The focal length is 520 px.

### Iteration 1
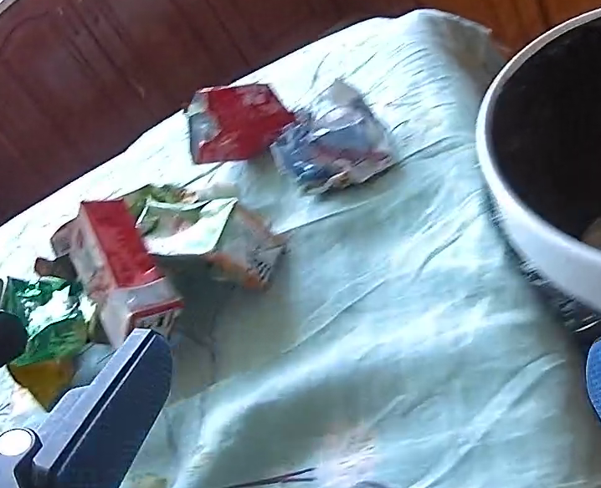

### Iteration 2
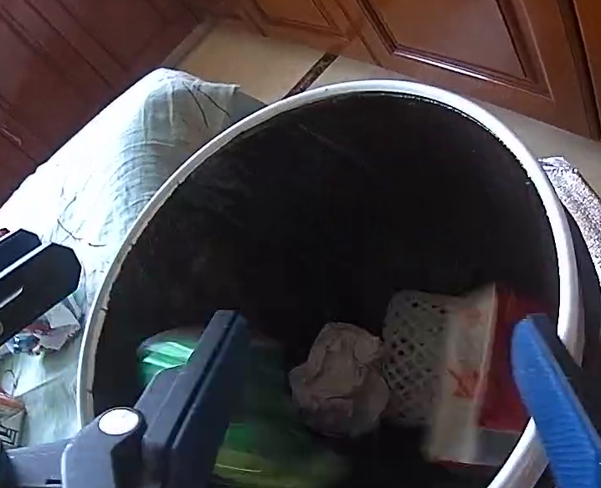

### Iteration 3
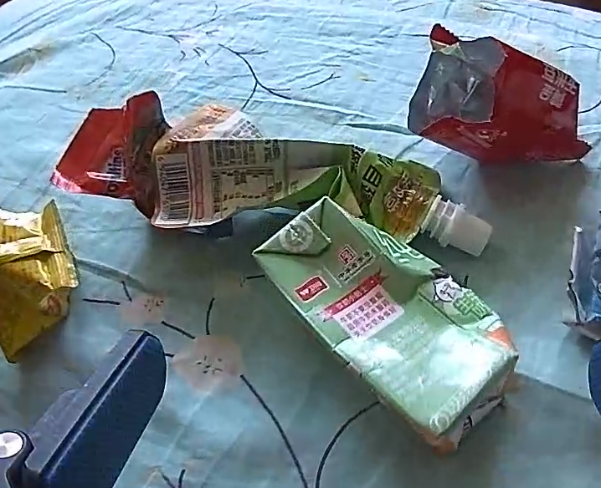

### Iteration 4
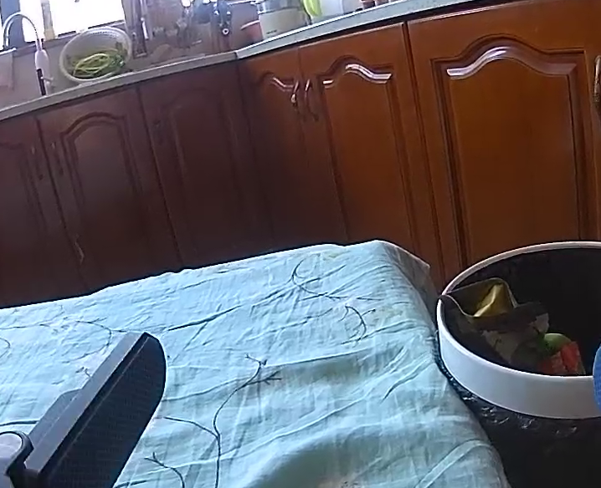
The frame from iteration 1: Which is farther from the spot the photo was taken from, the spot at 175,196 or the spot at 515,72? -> That's the spot at 175,196.
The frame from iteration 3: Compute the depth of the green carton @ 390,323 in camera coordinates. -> 14.8 centimeters from the camera.
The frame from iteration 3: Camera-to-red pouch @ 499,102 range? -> Depth: 18.5 centimeters.
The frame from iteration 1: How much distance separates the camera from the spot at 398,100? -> Roughly 32.9 centimeters.
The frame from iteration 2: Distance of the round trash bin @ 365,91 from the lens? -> I'd estimate 20.6 centimeters.
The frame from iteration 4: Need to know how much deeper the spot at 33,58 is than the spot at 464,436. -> 154.1 centimeters more distance.
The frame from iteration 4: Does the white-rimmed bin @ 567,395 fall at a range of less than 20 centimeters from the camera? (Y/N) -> N
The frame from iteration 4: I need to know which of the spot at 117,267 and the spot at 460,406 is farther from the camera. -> I'd go with the spot at 117,267.
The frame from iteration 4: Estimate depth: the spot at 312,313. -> Maybe 47.2 centimeters.
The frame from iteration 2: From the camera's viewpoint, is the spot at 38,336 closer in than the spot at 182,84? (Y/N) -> Y
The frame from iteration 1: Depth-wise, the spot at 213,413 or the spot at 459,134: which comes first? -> Going with the spot at 213,413.
